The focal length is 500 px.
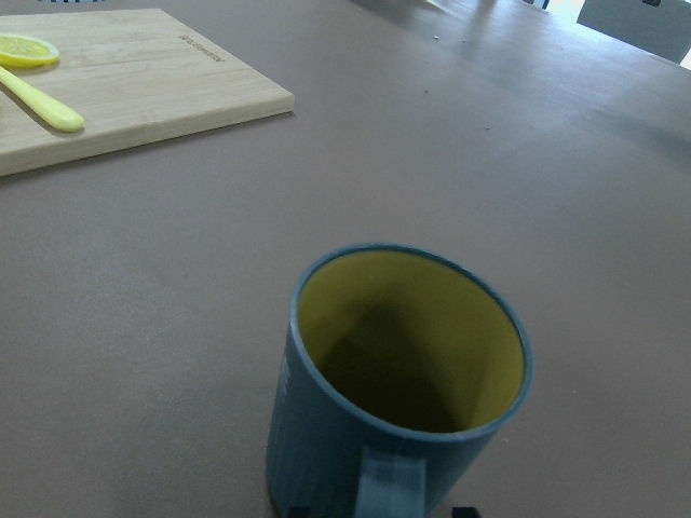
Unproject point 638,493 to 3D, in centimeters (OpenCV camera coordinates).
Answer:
(14.5, 11.5, 24.8)

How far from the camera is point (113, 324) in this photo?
0.842 feet

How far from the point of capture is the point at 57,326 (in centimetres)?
24.8

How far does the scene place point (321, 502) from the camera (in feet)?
0.555

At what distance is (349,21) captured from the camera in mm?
764

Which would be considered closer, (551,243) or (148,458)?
(148,458)

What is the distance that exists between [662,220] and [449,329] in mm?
389

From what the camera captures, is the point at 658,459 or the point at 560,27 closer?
the point at 658,459

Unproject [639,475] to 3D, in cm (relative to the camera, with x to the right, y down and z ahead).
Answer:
(15.0, 10.9, 25.6)

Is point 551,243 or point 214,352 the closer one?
point 214,352

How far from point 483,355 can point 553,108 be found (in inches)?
22.65

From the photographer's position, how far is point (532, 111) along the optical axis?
2.088 feet

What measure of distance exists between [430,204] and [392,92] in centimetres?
22.9

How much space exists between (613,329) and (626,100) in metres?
0.571

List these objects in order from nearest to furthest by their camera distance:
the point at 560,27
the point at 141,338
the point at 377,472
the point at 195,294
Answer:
the point at 377,472, the point at 141,338, the point at 195,294, the point at 560,27

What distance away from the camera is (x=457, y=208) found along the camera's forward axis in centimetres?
41.8

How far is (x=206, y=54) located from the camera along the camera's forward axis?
505 mm

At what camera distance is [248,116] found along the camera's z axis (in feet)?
1.472

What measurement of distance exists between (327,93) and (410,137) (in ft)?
0.359

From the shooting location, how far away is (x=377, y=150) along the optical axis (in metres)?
0.466

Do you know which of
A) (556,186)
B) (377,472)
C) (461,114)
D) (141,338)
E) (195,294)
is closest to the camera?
(377,472)

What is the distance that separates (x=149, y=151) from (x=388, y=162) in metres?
0.200

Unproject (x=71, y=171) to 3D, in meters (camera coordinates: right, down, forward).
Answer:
(-0.188, -0.062, 0.344)
